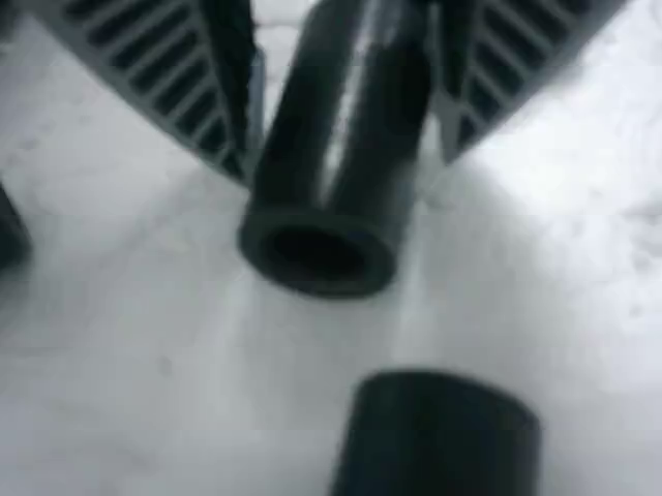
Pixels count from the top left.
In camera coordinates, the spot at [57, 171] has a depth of 0.116 metres.
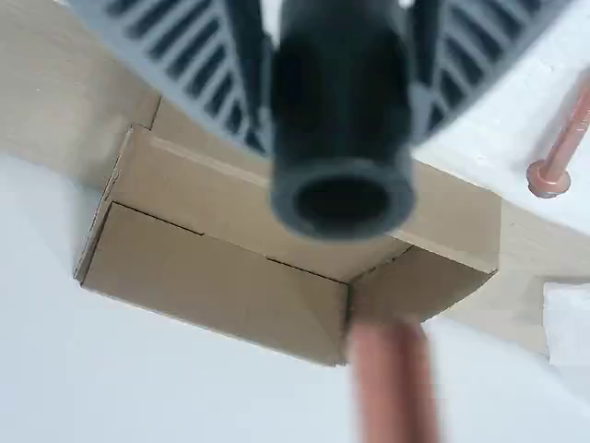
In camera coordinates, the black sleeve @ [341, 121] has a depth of 0.098 metres.
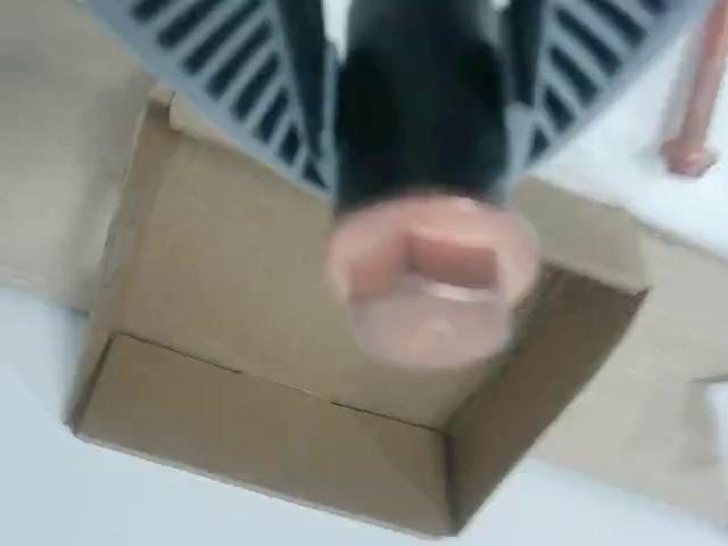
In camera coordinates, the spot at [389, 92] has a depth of 0.104 metres.
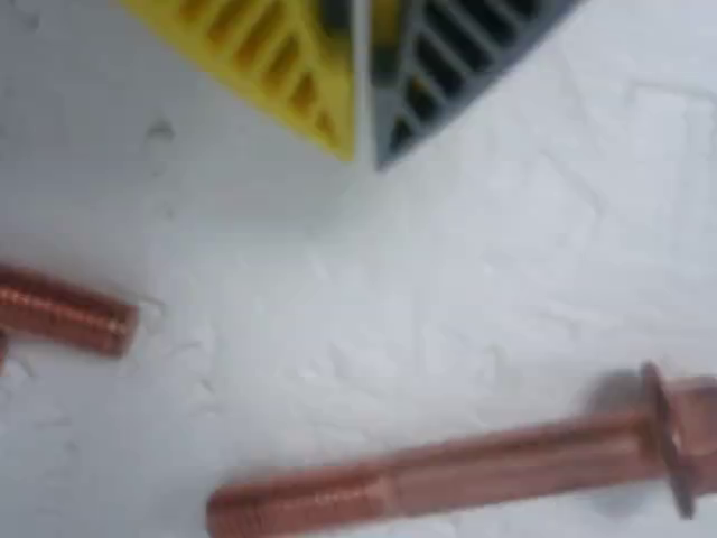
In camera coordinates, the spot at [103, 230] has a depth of 0.140 metres.
